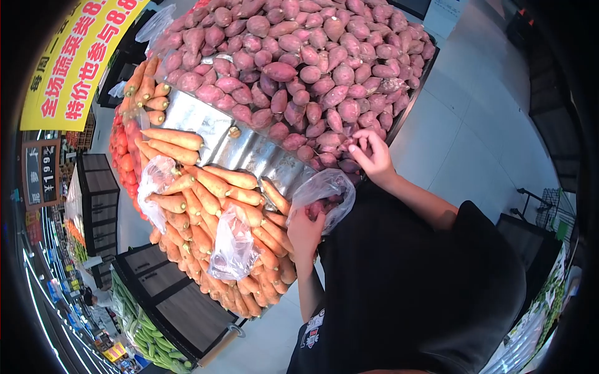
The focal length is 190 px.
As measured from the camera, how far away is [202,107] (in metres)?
0.46

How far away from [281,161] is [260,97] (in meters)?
0.22

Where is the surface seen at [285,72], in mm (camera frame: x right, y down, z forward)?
(-30, -283, 374)

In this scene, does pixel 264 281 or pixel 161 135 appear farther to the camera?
pixel 264 281

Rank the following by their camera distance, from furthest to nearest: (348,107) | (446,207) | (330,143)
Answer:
(330,143) → (348,107) → (446,207)

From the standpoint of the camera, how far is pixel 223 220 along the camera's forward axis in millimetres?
457

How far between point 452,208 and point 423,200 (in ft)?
0.27

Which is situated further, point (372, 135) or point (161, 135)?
point (161, 135)

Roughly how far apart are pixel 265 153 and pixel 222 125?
0.529 ft

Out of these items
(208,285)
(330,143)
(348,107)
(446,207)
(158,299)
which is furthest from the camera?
(158,299)

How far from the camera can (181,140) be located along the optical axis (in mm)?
462

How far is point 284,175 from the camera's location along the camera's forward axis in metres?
0.61

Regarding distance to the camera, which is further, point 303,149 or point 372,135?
point 303,149

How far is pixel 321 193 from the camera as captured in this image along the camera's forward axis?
50.9 cm

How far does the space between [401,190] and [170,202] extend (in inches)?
23.57

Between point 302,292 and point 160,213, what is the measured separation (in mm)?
467

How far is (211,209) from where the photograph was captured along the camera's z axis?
518 mm

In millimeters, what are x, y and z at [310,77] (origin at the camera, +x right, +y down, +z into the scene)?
(29, -283, 395)

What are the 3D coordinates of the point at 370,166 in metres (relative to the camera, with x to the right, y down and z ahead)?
(0.154, -0.062, 0.393)

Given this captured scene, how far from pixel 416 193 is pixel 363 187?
19.7 cm

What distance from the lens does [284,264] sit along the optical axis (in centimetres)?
64.4

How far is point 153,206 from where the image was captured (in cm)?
46.7

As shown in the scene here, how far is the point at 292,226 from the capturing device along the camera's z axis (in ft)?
1.59
